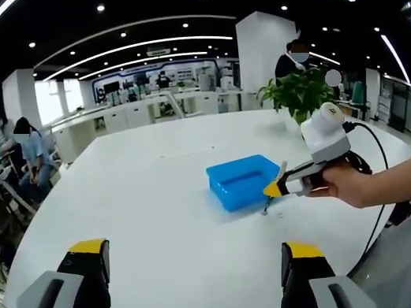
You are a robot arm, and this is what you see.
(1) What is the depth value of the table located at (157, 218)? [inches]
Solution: I'd say 13 in.
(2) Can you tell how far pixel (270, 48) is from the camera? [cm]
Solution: Roughly 246 cm.
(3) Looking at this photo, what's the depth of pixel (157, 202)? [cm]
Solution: It's about 38 cm away.
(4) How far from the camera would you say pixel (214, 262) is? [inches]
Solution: Roughly 9 in.
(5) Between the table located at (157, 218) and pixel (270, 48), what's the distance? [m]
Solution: Best guess: 3.28 m.
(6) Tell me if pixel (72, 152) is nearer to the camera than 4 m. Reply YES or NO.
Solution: YES
